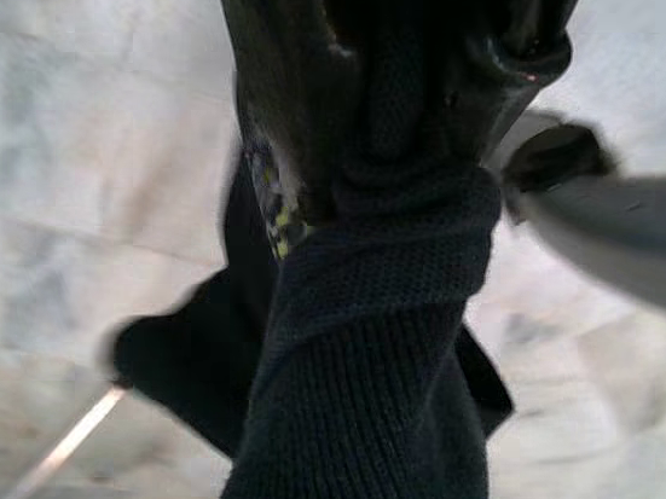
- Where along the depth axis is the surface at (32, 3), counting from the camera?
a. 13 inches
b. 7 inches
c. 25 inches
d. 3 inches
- c.
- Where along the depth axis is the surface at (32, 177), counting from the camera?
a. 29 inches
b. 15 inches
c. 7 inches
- a.
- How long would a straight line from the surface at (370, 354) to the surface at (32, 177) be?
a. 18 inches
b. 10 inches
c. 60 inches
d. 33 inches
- d.
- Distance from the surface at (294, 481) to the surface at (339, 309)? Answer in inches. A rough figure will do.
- 1 inch
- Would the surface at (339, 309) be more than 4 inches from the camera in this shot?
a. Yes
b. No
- b.
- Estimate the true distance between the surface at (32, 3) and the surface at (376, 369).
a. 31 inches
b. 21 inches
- a.
